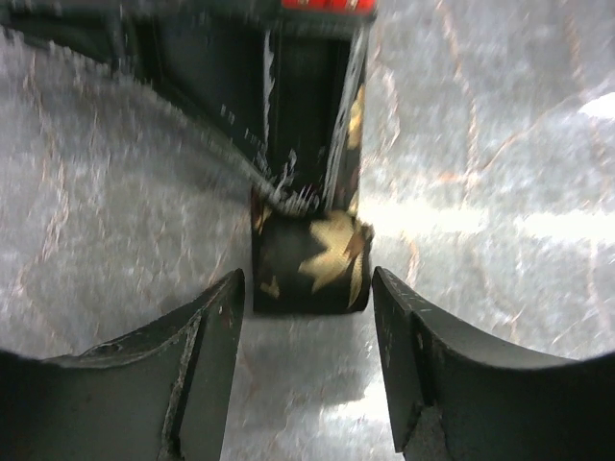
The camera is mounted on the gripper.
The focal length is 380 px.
Tell me the distance from the viewpoint to pixel (271, 30). Answer in a sentence. The depth is 3.6 inches.
How much farther from the viewer is pixel (514, 327) than pixel (438, 337)? Tell me briefly. 3.6 inches farther.
Find the distance between pixel (46, 28) and the camera. Answer in a sentence. I'd say 3.8 inches.
what depth is pixel (262, 214) at
Tell me briefly. 6.0 inches from the camera.
Let me know the depth of pixel (470, 283). Tell me briefly. Around 6.8 inches.
Please report the distance between the lens and pixel (350, 327). Tell me briefly. About 6.4 inches.
how far is it pixel (350, 327) to pixel (438, 337)
Tell me briefly. Roughly 3.3 inches.
